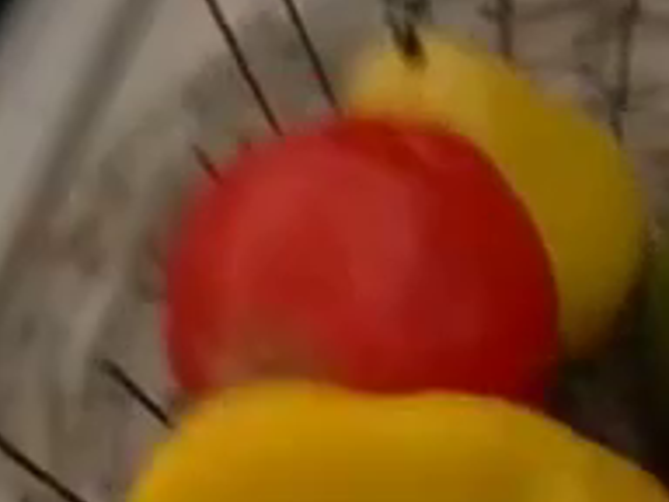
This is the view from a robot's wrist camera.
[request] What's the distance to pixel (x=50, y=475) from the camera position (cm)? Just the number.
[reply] 30.4
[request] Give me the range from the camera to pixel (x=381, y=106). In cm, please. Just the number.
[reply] 23.2
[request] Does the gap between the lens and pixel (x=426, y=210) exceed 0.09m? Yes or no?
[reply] Yes
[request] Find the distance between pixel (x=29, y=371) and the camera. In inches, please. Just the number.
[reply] 12.7
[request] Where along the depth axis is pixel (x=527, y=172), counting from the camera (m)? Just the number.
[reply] 0.232
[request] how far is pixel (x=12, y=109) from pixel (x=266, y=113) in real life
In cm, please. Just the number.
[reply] 9.4
